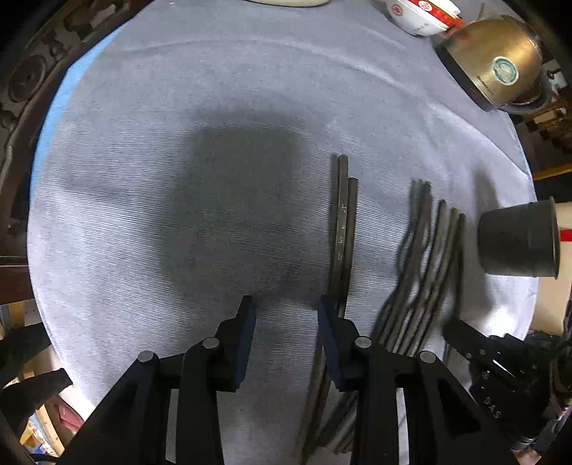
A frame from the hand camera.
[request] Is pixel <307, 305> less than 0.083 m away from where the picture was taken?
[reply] no
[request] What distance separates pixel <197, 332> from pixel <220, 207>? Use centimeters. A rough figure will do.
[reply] 8
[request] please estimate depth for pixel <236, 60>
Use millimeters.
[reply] 139
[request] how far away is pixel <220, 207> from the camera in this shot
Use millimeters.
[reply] 132
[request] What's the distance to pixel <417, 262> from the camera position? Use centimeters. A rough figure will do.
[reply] 16
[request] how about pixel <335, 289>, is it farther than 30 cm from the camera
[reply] no
